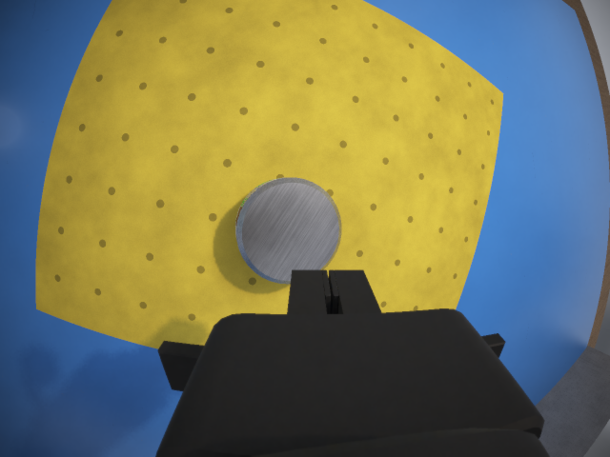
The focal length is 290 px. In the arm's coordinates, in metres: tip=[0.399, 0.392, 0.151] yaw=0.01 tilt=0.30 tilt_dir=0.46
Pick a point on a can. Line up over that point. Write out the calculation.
Can: pixel (288, 228)
Spot straight below the gripper: (287, 245)
Offset right in the image: about 0.001 m
Offset up in the image: about 0.012 m
Image right, in the arm's axes = (cos(yaw), sin(yaw)) = (cos(0.01), sin(0.01)) = (1.000, 0.010)
Image up, in the arm's axes = (-sin(yaw), cos(yaw)) = (-0.010, 1.000)
Move = offset right * image right + offset up * image up = 0.001 * (1.000, 0.010) + 0.012 * (-0.010, 1.000) = (0.001, 0.012) m
Target = tip + move = (0.399, 0.392) + (0.001, 0.012) = (0.400, 0.404) m
Length of the move = sqrt(0.001^2 + 0.012^2) = 0.012 m
Lined up before the move (within 0.02 m)? 0.012 < 0.02, so yes
